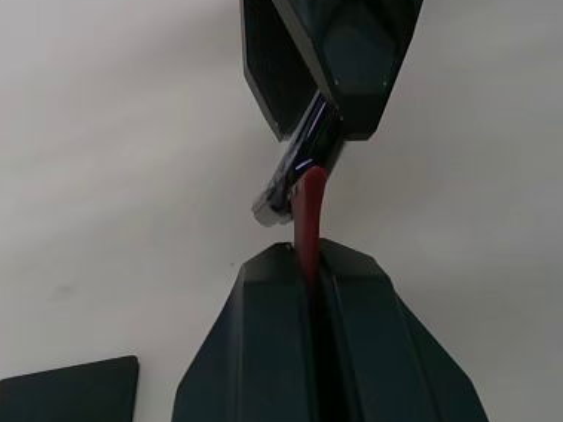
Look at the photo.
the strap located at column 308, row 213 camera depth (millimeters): 90
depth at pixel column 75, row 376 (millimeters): 179
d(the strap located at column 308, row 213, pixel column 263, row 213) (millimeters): 18
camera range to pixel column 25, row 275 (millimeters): 219
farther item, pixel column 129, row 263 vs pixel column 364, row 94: pixel column 129, row 263
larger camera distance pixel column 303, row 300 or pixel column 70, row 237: pixel column 70, row 237
